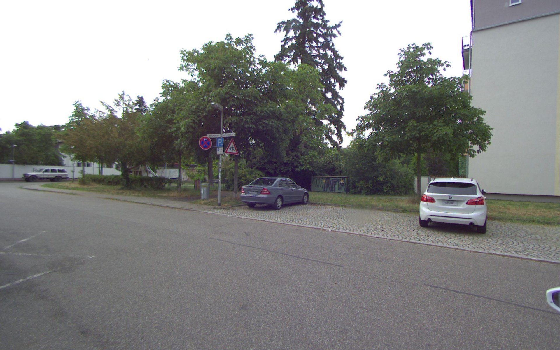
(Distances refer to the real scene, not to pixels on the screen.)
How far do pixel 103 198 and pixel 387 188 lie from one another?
62.8 feet

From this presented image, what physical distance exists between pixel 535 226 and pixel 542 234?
1.32 meters

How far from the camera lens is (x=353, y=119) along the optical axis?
15.5 m

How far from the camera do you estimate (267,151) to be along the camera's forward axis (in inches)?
724

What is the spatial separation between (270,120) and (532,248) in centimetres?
1062

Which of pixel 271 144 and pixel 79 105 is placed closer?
pixel 271 144

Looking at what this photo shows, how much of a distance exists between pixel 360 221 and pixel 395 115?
707 centimetres

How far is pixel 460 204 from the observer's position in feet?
27.1

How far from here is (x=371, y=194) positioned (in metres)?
21.0

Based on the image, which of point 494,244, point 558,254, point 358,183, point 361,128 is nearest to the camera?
point 558,254

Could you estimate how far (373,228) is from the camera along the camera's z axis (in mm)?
8682

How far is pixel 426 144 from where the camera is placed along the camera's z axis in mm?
15713

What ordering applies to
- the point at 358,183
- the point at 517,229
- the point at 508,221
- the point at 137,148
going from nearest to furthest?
the point at 517,229
the point at 508,221
the point at 137,148
the point at 358,183

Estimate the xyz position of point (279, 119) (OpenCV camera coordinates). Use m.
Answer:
(-0.14, -2.87, 14.83)

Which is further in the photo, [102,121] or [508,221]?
[102,121]

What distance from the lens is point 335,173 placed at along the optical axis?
86.8ft

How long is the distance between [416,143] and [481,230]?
5922mm

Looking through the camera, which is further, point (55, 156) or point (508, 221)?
point (55, 156)

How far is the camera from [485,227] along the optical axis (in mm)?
9023

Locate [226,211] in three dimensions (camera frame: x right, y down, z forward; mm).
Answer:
(-2296, 1364, 11806)

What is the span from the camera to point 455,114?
12187mm

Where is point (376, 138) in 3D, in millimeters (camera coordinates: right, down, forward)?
(4509, -1785, 13661)

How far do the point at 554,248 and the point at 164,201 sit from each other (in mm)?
14584
